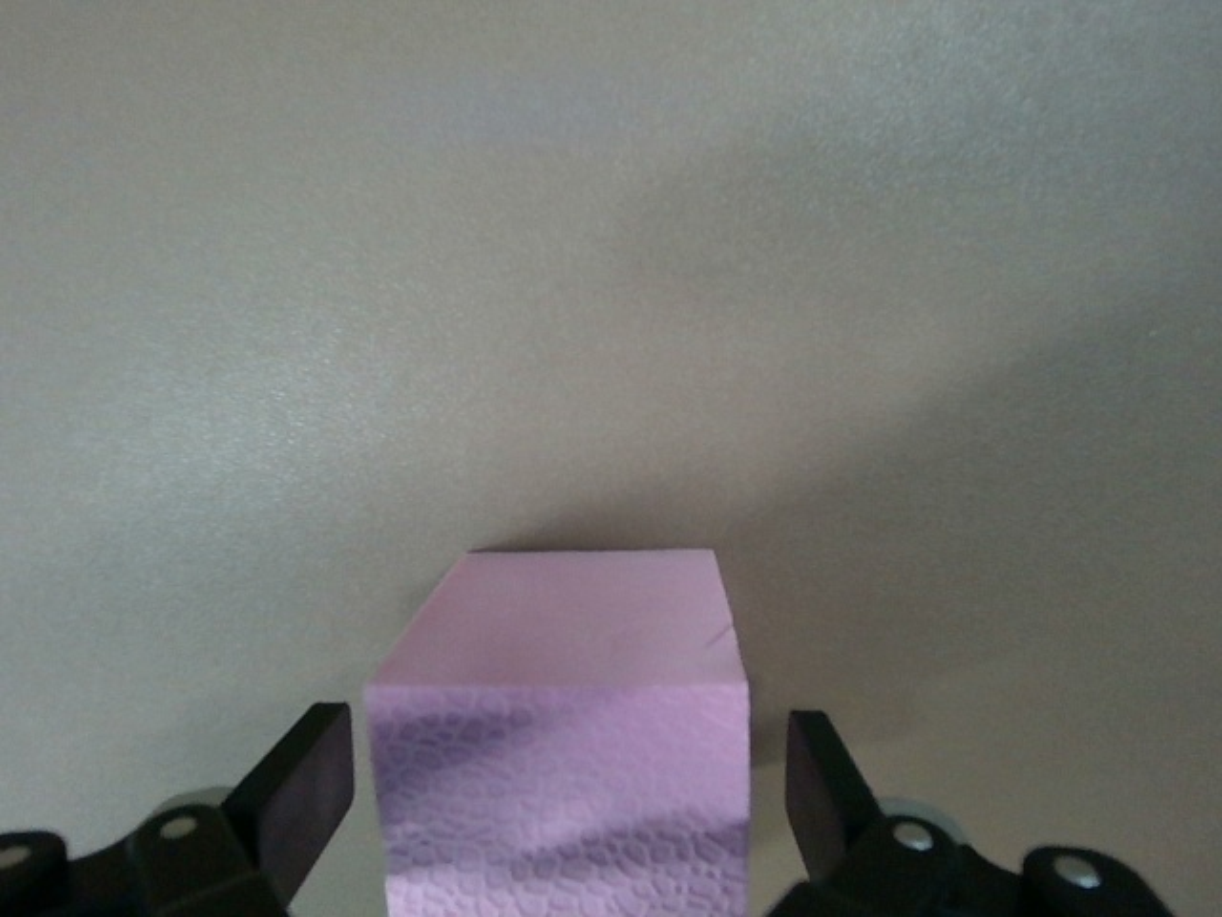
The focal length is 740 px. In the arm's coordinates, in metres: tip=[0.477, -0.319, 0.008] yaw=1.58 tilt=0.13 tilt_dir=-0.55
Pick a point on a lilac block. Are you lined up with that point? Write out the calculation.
Lilac block: pixel (558, 702)
Going straight down, the gripper lands at: (570, 746)
Offset right in the image ≈ 0.005 m
Offset up in the image ≈ 0.037 m
Image right, in the arm's axes = (cos(yaw), sin(yaw)) = (cos(1.58), sin(1.58)) = (-0.009, 1.000)
Image up, in the arm's axes = (-sin(yaw), cos(yaw)) = (-1.000, -0.009)
Move = offset right × image right + offset up × image up = 0.005 × (-0.009, 1.000) + 0.037 × (-1.000, -0.009) = (-0.037, 0.005) m
Goal = tip + move = (0.477, -0.319) + (-0.037, 0.005) = (0.440, -0.314) m
Distance to move = √((-0.037)² + 0.005²) = 0.037 m
Lined up (within 0.02 m)? 0.037 ≥ 0.02, so no
